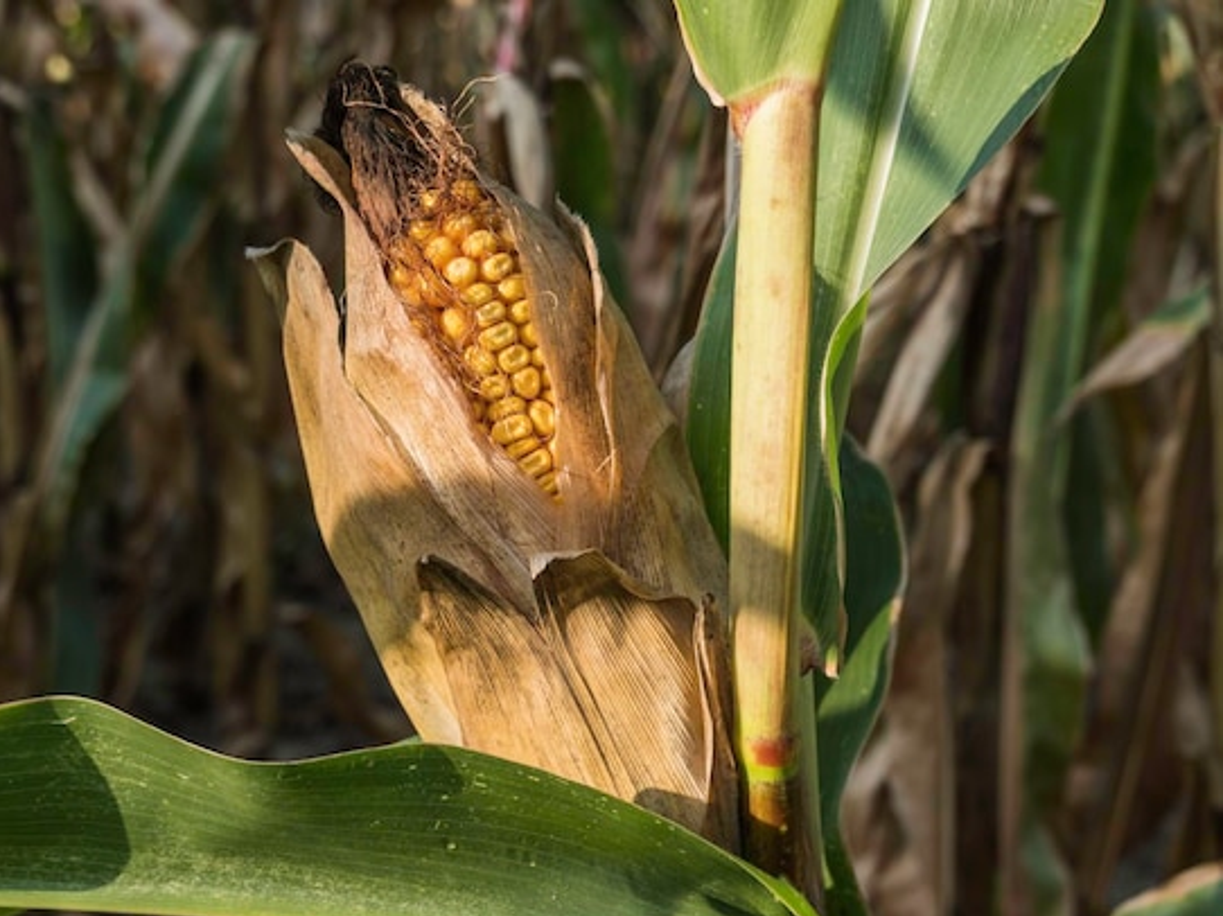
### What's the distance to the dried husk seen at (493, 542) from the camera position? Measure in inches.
24.4in, roughly.

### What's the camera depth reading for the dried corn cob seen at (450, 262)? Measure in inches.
25.0in or so.

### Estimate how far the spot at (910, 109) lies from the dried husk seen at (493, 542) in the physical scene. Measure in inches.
About 6.1in apart.

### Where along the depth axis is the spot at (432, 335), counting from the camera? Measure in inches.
25.0in, roughly.

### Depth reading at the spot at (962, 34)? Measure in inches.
Somewhere near 24.7in.

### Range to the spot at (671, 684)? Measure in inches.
The camera is 24.3in from the spot at (671, 684).

